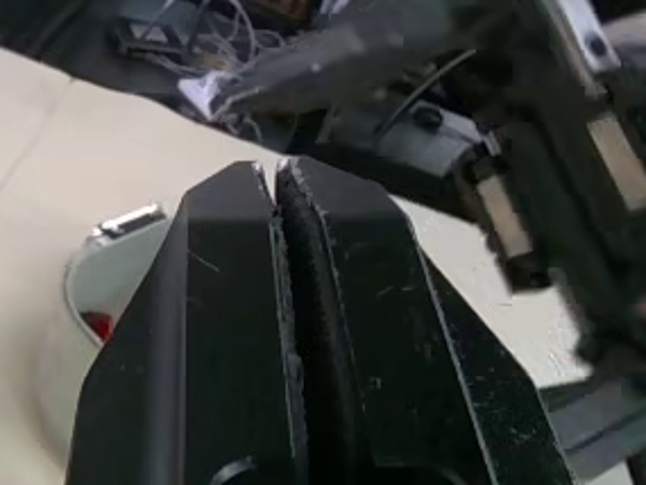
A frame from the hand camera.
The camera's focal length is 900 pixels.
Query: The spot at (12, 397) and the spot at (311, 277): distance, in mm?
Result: 351
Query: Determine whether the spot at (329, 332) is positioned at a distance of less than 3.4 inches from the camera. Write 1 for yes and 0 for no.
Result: 1
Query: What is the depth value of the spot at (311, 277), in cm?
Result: 7.4
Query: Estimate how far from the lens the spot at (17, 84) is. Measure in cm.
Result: 60.2
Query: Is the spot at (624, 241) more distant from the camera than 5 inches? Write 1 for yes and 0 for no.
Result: 1
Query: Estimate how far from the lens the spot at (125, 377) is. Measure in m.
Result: 0.065
